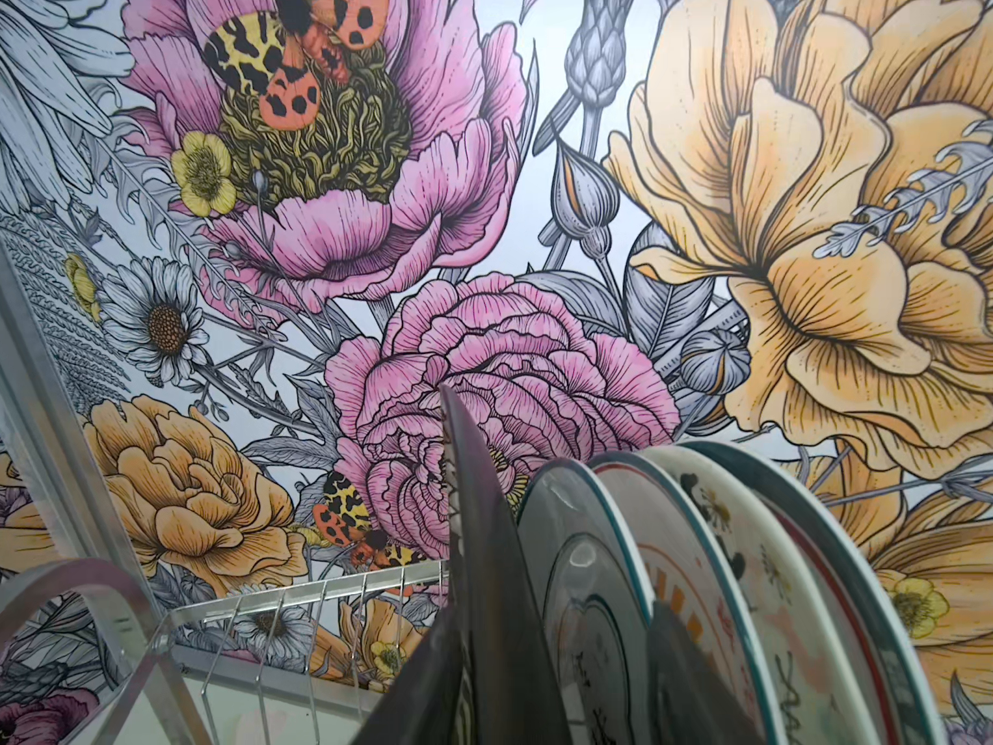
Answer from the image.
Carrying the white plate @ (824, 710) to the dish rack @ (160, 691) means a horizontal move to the left in the frame.
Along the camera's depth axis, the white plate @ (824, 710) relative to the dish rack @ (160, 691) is closer.
